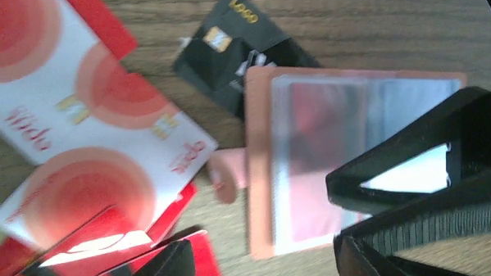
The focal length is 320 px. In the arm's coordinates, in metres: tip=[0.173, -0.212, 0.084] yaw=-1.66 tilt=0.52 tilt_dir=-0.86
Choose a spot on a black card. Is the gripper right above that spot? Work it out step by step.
Black card: at (234, 48)
Going straight down, the gripper lands at: (211, 198)
Gap right in the image ≈ 0.012 m
Gap up in the image ≈ 0.077 m
Image right, in the arm's axes = (cos(yaw), sin(yaw)) = (cos(-1.66), sin(-1.66)) = (-0.089, -0.996)
Image up, in the arm's axes = (-sin(yaw), cos(yaw)) = (0.996, -0.089)
Move = gap right · image right + gap up · image up = 0.012 · (-0.089, -0.996) + 0.077 · (0.996, -0.089) = (0.076, -0.019) m
Goal = tip + move = (0.173, -0.212) + (0.076, -0.019) = (0.249, -0.231) m
Distance to move = √(0.076² + (-0.019)²) = 0.078 m
Lined up (within 0.02 m)? 0.078 ≥ 0.02, so no
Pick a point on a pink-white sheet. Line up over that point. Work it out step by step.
Pink-white sheet: at (90, 122)
Going straight down, the gripper lands at: (211, 198)
Gap right in the image ≈ -0.055 m
Gap up in the image ≈ 0.040 m
Image right, in the arm's axes = (cos(yaw), sin(yaw)) = (cos(-1.66), sin(-1.66)) = (-0.089, -0.996)
Image up, in the arm's axes = (-sin(yaw), cos(yaw)) = (0.996, -0.089)
Move = gap right · image right + gap up · image up = -0.055 · (-0.089, -0.996) + 0.040 · (0.996, -0.089) = (0.045, 0.051) m
Goal = tip + move = (0.173, -0.212) + (0.045, 0.051) = (0.218, -0.161) m
Distance to move = √(0.045² + 0.051²) = 0.068 m
Lined up to begin with (within 0.02 m)? 0.068 ≥ 0.02, so no
